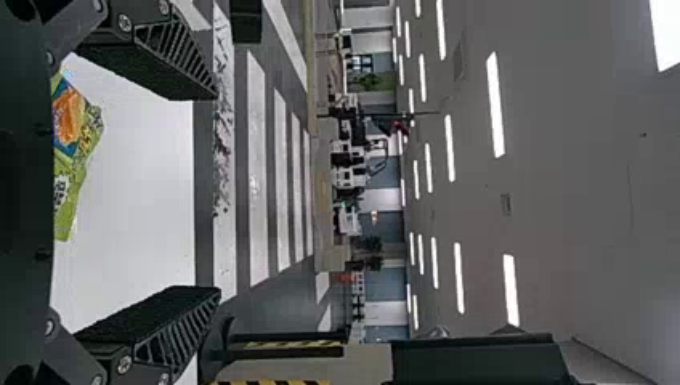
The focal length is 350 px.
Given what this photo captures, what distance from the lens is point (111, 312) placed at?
462 mm

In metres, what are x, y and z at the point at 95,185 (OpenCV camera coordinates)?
(-0.324, -0.007, 0.447)

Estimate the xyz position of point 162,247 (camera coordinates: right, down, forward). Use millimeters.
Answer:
(-306, 95, 581)

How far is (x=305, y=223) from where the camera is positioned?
5856mm

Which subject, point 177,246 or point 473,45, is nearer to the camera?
point 177,246

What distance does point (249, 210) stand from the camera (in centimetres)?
319.9

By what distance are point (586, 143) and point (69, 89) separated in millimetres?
2999

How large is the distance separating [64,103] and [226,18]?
294.4 cm

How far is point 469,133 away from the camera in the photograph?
5430 millimetres

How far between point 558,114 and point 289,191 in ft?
10.650

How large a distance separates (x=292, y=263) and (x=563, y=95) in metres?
3.681

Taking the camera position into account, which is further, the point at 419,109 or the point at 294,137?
the point at 419,109

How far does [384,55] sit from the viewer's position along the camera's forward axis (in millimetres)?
13841

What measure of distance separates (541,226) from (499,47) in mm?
2160

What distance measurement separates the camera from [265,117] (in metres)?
3.838

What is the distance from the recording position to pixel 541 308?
10.814 feet

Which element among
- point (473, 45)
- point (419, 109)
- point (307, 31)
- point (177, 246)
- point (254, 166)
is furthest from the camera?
point (419, 109)

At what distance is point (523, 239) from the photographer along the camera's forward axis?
3.632 metres

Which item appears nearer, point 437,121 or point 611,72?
point 611,72

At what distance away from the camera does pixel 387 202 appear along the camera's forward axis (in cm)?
1494.5

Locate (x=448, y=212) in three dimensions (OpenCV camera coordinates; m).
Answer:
(2.087, 0.438, 7.079)

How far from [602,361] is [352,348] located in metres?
1.739

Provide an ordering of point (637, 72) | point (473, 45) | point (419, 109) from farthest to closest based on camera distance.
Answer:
point (419, 109) > point (473, 45) > point (637, 72)
